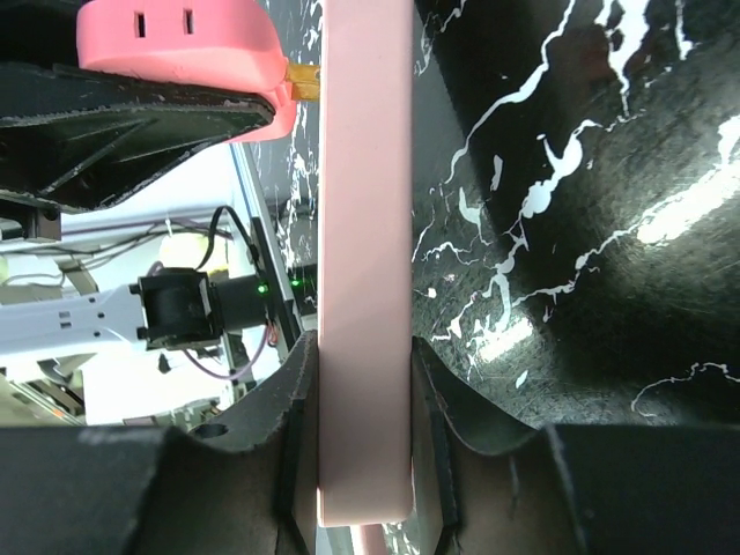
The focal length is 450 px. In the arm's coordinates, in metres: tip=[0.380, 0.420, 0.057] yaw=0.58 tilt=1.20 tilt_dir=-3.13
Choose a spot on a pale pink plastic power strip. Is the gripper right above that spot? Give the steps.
Pale pink plastic power strip: pixel (365, 49)
Where the gripper would land: (484, 316)
Error right in the picture ≈ -0.008 m
Error up in the picture ≈ 0.089 m
Picture right, in the arm's axes = (cos(yaw), sin(yaw)) = (cos(0.58), sin(0.58)) = (0.836, 0.548)
Picture up, in the arm's axes = (-sin(yaw), cos(yaw)) = (-0.548, 0.836)
Move = error right × picture right + error up × picture up = -0.008 × (0.836, 0.548) + 0.089 × (-0.548, 0.836) = (-0.055, 0.070) m
Target = tip + move = (0.380, 0.420) + (-0.055, 0.070) = (0.325, 0.490) m
Distance to move = √((-0.055)² + 0.070²) = 0.089 m
Lined up (within 0.02 m)? 0.089 ≥ 0.02, so no
